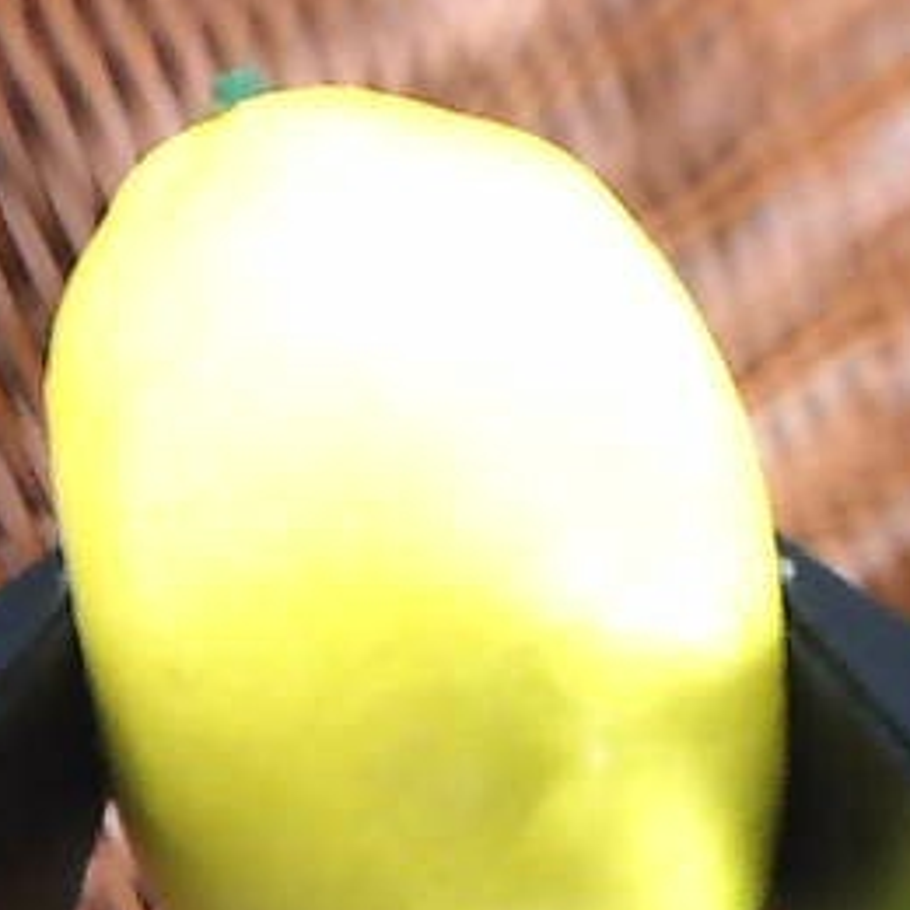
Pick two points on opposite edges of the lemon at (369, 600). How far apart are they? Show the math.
Actual span ≈ 4.7 cm
Edge pixels: (86, 654), (774, 525)
Span in the image = √((774 − 86)² + (654 − 525)²) = 700 px
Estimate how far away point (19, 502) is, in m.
0.175
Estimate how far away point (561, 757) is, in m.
0.094
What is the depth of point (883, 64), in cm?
17.2
